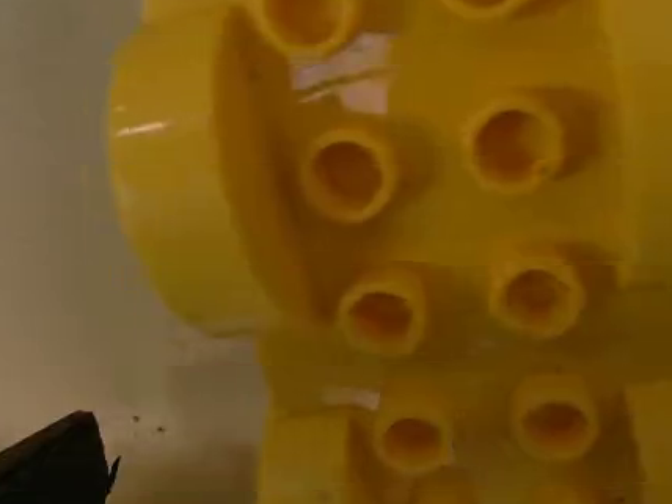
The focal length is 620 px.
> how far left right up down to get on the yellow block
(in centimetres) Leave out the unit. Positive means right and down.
(0.2, -4.5)
